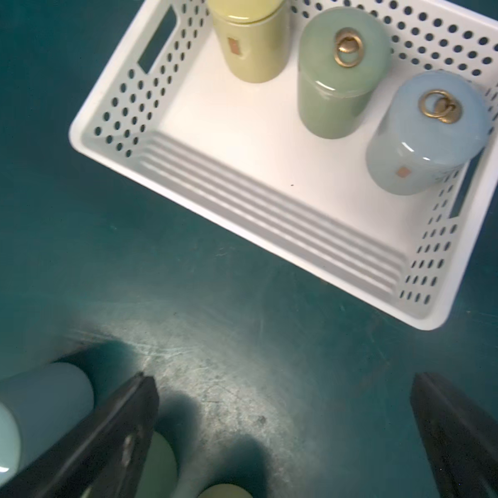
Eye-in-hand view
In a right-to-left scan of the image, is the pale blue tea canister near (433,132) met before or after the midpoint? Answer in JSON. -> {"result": "before"}
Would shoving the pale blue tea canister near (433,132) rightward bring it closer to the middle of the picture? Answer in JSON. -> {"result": "no"}
